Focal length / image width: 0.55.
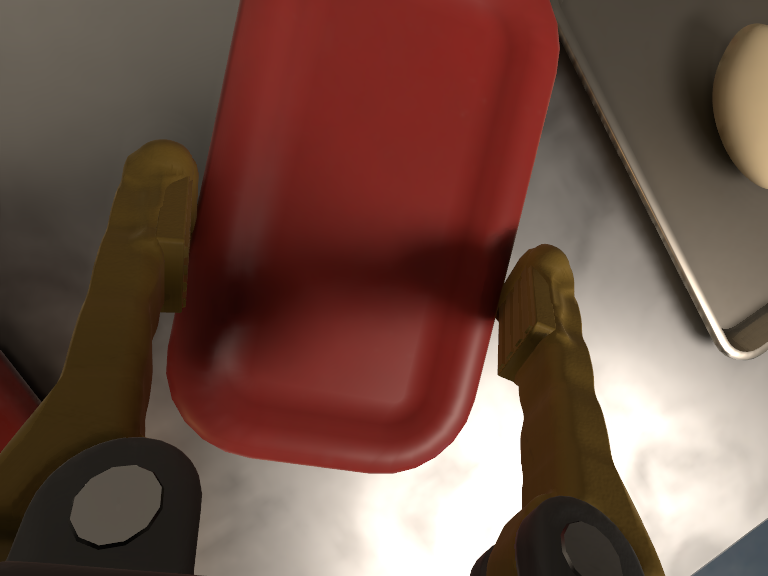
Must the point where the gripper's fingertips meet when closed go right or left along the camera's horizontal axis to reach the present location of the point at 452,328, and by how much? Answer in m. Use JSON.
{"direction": "right", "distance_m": 0.028}

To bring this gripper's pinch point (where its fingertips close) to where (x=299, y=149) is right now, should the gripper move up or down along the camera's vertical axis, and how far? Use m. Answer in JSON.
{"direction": "up", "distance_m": 0.025}

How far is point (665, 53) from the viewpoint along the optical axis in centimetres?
26.9

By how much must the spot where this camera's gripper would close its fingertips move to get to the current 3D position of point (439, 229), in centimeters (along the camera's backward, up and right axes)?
(-0.5, 0.3, 2.4)

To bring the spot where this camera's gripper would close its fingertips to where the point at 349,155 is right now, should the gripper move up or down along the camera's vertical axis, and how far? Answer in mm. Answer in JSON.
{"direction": "up", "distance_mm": 24}

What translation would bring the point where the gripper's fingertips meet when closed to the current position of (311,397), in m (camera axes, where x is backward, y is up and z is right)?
(-0.003, -0.051, -0.017)

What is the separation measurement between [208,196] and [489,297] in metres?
0.091

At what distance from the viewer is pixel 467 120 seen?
0.452 ft

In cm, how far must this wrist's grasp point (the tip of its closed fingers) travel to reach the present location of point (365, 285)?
1.6

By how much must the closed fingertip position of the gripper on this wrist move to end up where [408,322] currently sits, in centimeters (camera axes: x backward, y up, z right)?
(-0.6, -2.7, 1.4)

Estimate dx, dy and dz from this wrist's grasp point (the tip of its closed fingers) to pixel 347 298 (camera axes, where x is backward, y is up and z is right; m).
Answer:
(-0.002, -0.019, -0.005)

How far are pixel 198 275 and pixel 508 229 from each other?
9.6 cm

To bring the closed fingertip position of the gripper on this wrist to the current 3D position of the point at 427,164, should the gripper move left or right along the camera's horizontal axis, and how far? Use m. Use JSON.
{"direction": "right", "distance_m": 0.020}

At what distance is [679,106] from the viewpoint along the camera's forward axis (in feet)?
0.896

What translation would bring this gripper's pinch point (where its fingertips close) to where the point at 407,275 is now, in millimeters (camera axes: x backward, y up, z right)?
(-4, -12, 14)

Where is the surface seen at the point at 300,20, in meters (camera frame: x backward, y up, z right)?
(-0.126, 0.078, -0.024)

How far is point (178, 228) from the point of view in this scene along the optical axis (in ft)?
0.305

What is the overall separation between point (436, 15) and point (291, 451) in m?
0.141

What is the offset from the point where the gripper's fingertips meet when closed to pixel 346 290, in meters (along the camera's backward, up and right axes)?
(-0.001, -0.017, -0.006)

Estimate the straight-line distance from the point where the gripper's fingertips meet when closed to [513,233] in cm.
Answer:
4.8
